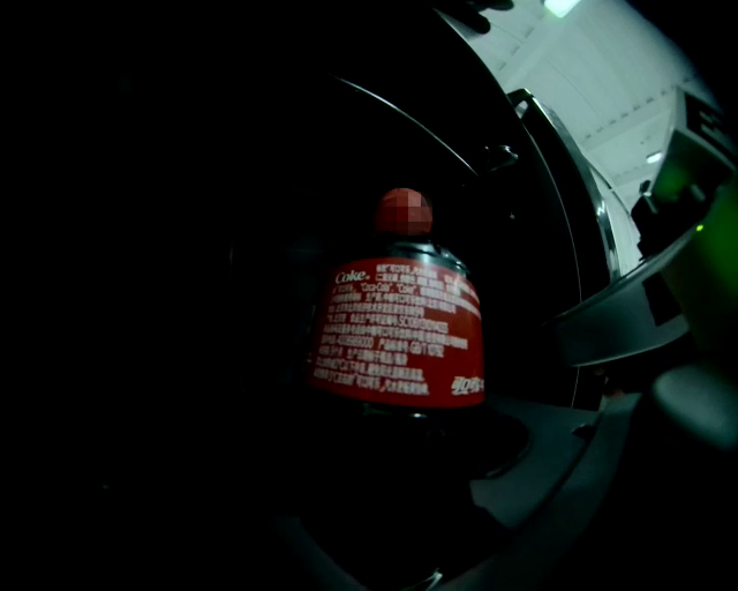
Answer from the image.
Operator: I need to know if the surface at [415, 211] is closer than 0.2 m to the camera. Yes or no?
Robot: Yes
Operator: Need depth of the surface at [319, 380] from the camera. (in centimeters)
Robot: 8.6 cm
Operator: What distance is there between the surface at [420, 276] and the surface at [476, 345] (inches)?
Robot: 2.1 in
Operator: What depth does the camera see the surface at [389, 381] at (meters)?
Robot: 0.073 m
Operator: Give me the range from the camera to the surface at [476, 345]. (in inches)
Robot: 3.6 in
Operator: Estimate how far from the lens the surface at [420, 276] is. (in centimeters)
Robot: 9.1 cm
